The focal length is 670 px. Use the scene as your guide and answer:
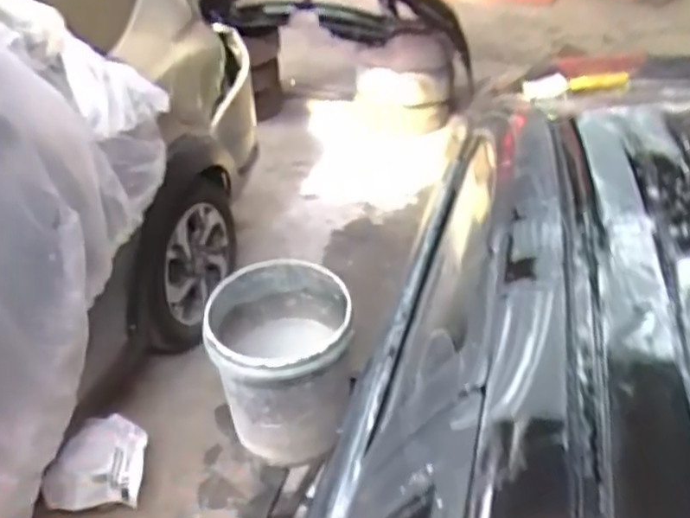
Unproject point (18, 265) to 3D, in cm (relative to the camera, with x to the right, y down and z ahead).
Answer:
(-66.8, 1.3, 137.5)

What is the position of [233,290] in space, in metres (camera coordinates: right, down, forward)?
(-0.232, 0.065, 1.400)

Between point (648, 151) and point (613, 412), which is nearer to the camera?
point (613, 412)

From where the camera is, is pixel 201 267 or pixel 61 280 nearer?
pixel 61 280

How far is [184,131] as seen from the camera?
219.6 cm

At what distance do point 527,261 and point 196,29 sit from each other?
1.78m

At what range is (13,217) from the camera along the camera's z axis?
1333mm

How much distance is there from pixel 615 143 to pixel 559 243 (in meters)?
0.24

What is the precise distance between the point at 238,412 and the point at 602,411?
1.01 m

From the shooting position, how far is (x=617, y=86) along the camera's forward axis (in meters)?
1.77

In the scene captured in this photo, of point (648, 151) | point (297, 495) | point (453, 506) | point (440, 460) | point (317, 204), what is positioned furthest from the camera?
point (317, 204)

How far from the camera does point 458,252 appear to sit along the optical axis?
3.996 ft

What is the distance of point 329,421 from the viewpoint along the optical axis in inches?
55.47

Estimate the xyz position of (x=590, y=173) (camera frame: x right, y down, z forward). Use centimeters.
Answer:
(28.4, -9.9, 77.2)

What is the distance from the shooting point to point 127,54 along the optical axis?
2078 mm

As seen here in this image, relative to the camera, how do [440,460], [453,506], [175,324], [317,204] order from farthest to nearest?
[317,204] → [175,324] → [440,460] → [453,506]

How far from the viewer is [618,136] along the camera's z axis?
0.85 meters

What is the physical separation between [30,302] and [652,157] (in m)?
1.22

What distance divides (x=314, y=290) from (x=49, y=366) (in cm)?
60.5

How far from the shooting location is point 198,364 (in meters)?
2.30

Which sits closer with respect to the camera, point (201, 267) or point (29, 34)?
point (29, 34)

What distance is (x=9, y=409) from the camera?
145.1 cm

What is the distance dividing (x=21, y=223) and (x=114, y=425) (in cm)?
77.3
